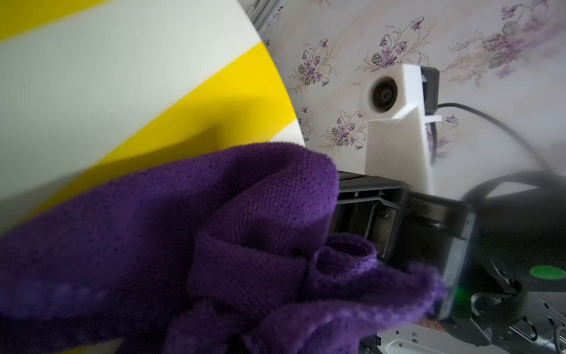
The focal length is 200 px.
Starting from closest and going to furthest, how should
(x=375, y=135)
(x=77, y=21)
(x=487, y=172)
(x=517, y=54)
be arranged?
1. (x=77, y=21)
2. (x=375, y=135)
3. (x=517, y=54)
4. (x=487, y=172)

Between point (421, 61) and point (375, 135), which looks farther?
point (421, 61)

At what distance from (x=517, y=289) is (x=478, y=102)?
1.504 ft

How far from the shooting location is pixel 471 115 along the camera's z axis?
1.522 feet

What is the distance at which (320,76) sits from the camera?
615 millimetres

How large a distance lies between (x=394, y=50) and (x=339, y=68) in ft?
0.454

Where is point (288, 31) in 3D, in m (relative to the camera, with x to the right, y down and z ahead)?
(0.015, -0.415, 0.608)

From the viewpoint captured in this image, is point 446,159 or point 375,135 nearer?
point 375,135

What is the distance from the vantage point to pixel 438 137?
0.518 meters

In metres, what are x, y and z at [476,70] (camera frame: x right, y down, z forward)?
(0.405, -0.208, 0.429)

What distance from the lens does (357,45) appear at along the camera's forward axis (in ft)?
1.732

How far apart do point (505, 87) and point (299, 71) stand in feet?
1.583

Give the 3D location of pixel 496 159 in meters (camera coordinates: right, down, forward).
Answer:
(0.490, -0.038, 0.473)

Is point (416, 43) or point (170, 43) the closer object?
point (170, 43)

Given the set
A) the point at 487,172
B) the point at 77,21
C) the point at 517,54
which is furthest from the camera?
the point at 487,172

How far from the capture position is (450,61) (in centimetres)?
44.5

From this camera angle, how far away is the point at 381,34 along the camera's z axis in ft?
1.608

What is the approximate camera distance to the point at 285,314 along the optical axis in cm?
5.8

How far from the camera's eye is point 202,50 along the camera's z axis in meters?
0.066

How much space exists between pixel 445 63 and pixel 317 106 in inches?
12.75

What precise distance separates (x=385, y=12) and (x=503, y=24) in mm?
216

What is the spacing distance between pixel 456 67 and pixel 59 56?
2.027 feet

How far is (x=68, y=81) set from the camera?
5.0 cm
